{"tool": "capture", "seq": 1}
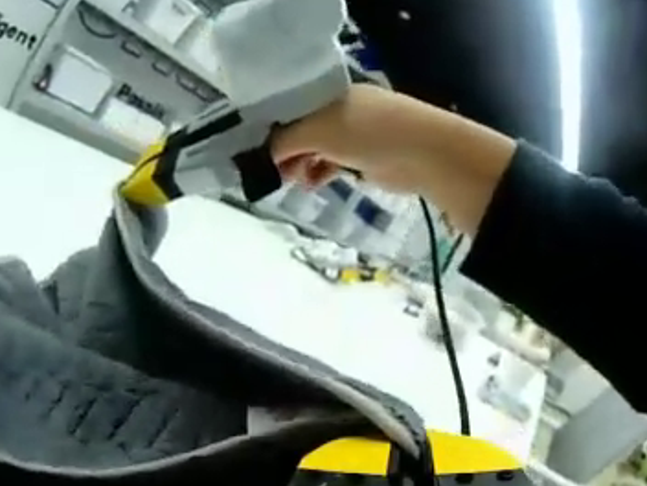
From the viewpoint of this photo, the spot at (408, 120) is 21.4 cm away.
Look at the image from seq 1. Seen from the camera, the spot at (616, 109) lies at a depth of 254.7 cm.
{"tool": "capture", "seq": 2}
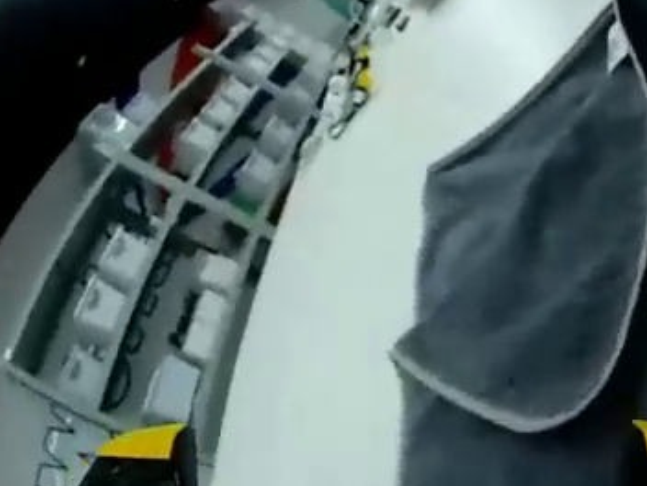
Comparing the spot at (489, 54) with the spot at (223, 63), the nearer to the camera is the spot at (489, 54).
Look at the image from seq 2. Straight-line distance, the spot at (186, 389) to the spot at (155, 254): 78.6 cm.
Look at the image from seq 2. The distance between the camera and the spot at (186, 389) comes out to 209.0 cm.
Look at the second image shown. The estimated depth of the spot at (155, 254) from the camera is 215.9 cm.
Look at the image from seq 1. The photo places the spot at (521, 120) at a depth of 373.9 cm.
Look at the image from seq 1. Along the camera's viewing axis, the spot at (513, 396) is 64.9 cm out.
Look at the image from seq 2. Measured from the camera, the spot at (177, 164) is 293.1 cm away.
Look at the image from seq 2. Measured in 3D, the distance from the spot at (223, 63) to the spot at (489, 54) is 341.0 cm.
